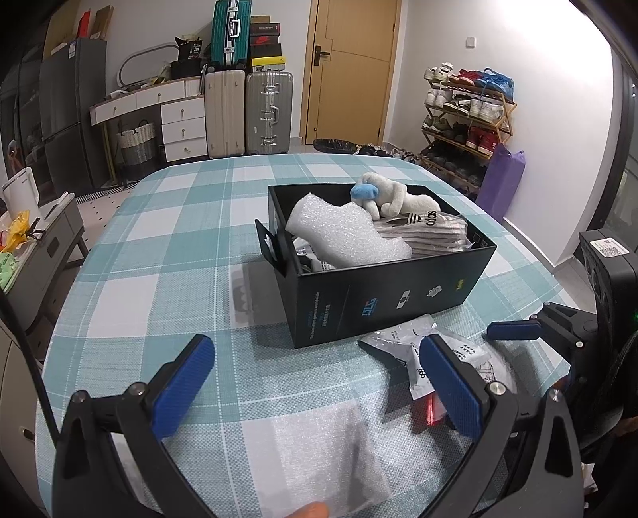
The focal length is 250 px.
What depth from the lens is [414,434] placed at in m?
0.123

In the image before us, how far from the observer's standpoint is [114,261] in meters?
0.213

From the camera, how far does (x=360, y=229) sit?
5.99 inches

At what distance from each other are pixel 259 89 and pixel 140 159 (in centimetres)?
104.3

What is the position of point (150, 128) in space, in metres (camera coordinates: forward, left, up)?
(1.318, 1.276, 1.045)

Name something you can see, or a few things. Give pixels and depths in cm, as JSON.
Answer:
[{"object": "flat foam sheet", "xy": [319, 450], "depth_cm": 11.5}, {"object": "black box", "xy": [383, 295], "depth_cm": 15.6}, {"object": "checked table", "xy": [168, 259], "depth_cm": 22.7}, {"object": "shoe rack", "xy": [467, 115], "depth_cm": 109.3}, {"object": "white foam sheet", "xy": [343, 235], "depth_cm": 14.6}, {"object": "white plush toy", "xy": [391, 195], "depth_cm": 21.0}]

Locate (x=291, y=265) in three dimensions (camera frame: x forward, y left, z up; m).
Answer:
(0.138, 0.015, 0.000)

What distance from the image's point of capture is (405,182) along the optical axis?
0.468 m

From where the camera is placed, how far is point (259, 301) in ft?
0.658

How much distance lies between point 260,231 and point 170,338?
0.361ft

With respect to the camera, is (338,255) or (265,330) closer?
(338,255)

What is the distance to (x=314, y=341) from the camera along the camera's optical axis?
0.170m

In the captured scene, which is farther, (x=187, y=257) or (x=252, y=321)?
(x=187, y=257)

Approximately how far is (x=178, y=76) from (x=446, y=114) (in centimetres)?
201.0

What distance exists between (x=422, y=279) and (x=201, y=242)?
0.743 feet

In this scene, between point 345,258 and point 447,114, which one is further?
point 447,114

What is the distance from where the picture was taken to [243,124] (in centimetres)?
152.8

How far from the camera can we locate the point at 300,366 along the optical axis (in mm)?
160
